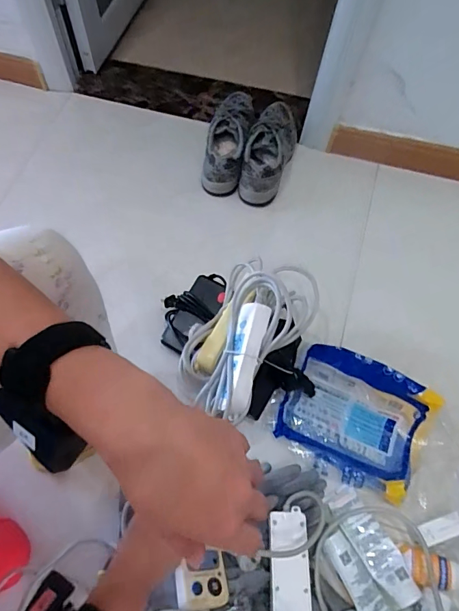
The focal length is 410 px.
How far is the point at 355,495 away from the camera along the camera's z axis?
0.695m

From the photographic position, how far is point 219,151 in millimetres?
941

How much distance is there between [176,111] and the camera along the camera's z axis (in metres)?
1.115

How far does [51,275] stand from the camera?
32.4cm

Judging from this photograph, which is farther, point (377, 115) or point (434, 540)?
point (377, 115)

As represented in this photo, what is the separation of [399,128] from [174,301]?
63.6 centimetres

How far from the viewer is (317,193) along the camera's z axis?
0.992 m

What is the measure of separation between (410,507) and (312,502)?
153 mm

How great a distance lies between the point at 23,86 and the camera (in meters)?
1.117

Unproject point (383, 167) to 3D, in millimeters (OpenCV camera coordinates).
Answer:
(358, -329, 1028)

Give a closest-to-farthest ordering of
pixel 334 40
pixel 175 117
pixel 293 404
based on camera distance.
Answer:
pixel 293 404 < pixel 334 40 < pixel 175 117

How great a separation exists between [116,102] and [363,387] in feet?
3.111

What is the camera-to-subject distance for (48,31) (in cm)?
102.6

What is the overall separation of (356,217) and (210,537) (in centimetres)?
82.2

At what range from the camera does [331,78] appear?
89.4 cm

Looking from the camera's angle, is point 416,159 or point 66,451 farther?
point 416,159

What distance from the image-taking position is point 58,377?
0.229 metres

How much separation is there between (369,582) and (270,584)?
5.85 inches

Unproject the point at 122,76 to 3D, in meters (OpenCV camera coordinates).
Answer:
(-0.301, -0.632, 1.124)

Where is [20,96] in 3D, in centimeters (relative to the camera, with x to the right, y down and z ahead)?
(-60.7, -60.5, 114.6)

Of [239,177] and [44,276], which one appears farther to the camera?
[239,177]

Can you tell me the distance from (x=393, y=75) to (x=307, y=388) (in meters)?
0.642

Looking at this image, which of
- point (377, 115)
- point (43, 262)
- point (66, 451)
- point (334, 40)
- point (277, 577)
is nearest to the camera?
point (66, 451)
